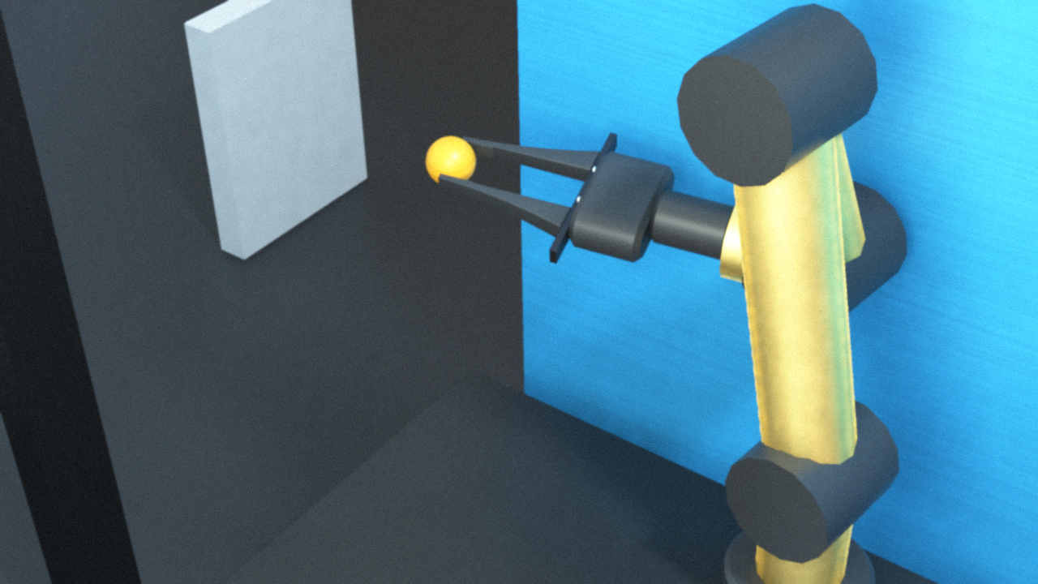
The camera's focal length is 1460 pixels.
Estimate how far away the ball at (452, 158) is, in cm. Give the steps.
Real size ≈ 3.9 cm
Endpoints: (425, 161), (475, 156)
Size in pixels = √((475 - 425)² + (161 - 156)²) = 50 px
Distance = focal length · real size / size in pixels = 1460 · 3.9 / 50 = 113.9 cm
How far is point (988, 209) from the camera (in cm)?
105.6
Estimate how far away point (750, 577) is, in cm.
109.0
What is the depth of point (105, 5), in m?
3.984
